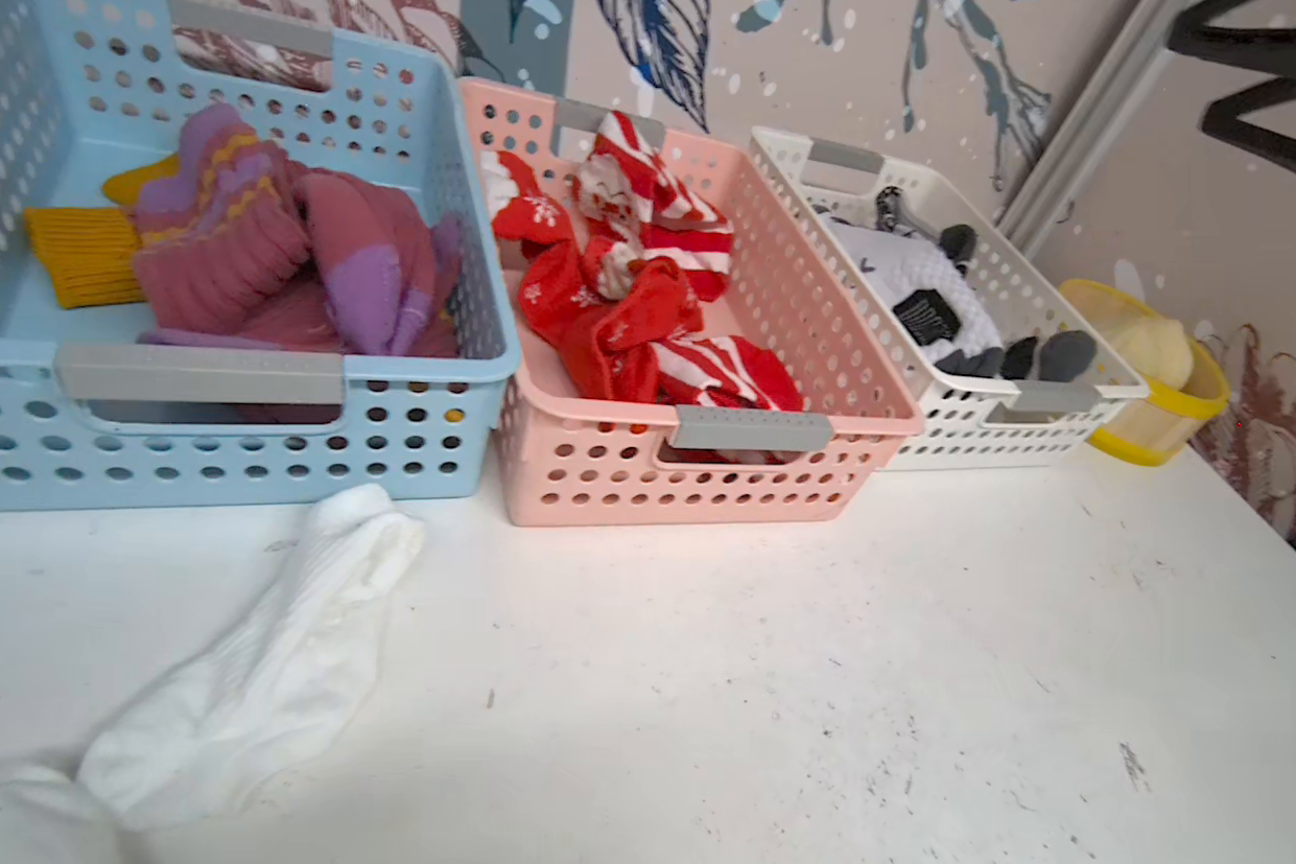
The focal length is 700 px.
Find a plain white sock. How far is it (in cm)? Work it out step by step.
Position in the image: (274, 677)
Opposite edges: (226, 630), (336, 737)
Size in the image = sqrt((336 - 226)**2 + (737 - 630)**2) = 153 px
Physical size ~ 5.4 cm
Depth = focal length * physical size / size in the image = 700 * 5.4 / 153 = 24.7 cm
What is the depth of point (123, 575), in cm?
26.4
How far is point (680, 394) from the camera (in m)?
0.385
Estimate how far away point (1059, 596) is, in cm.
44.6
